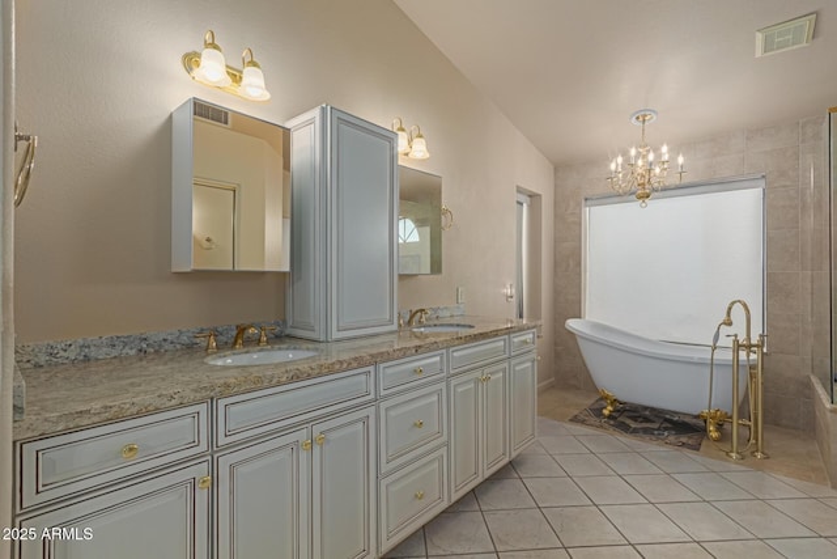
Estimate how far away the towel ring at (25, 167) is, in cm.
102.0
